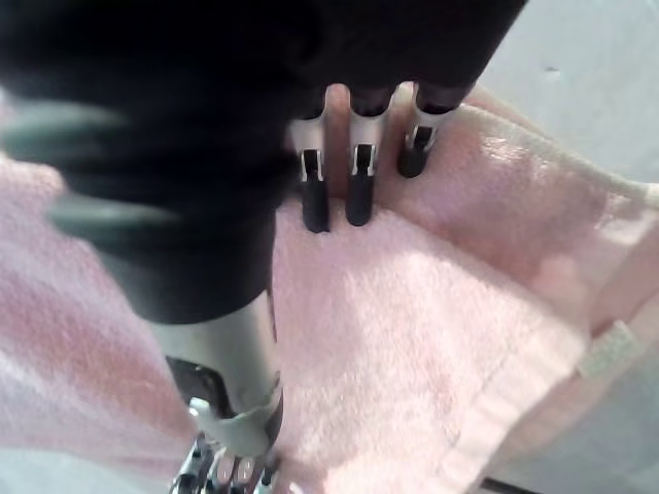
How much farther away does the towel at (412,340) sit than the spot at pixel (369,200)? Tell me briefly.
Roughly 3.1 cm farther from the camera.
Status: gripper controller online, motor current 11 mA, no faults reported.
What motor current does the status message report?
11 mA
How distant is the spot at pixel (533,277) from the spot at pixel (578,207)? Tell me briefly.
4.4 cm
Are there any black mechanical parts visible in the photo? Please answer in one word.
Yes
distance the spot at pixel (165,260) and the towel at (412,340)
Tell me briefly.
Straight line: 16.3 cm.
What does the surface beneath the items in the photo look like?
It is a plain, pale grey surface.
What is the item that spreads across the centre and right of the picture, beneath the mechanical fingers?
It is a pink towel.
